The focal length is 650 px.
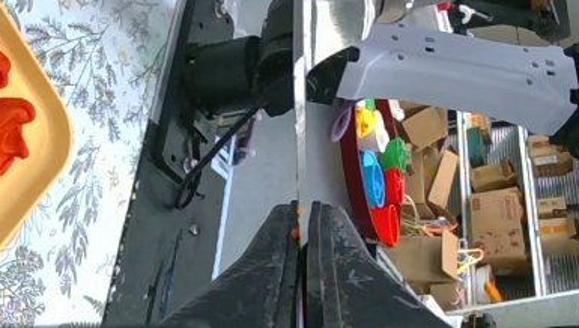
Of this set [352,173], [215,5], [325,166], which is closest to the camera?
[215,5]

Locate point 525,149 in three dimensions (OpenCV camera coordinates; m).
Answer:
(1.533, -0.094, 4.107)

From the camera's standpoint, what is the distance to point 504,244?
3.85m

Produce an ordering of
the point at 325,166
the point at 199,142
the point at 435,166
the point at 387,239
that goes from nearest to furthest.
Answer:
the point at 199,142 < the point at 325,166 < the point at 387,239 < the point at 435,166

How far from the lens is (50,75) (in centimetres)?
42.8

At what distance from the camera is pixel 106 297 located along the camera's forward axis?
45.0cm

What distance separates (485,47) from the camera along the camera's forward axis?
0.53m

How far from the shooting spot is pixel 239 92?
547mm

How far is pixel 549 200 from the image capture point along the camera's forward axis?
3.95 meters

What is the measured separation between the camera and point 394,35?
0.52m

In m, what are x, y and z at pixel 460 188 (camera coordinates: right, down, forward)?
(1.099, 0.156, 4.084)

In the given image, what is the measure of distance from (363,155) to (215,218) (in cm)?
38.1

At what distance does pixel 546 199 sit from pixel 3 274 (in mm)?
4011

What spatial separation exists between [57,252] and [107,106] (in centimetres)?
11.6

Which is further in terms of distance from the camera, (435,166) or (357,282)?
(435,166)

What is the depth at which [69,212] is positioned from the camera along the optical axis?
42.8cm

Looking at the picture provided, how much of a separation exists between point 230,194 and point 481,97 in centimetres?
24.9

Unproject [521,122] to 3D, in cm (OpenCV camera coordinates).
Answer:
(19.6, -3.5, 53.5)

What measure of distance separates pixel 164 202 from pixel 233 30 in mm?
216

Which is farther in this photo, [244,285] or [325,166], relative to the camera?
[325,166]

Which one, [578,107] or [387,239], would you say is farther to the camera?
[387,239]

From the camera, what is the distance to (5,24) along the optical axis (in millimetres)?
380

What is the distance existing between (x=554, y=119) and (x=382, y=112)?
0.52 meters
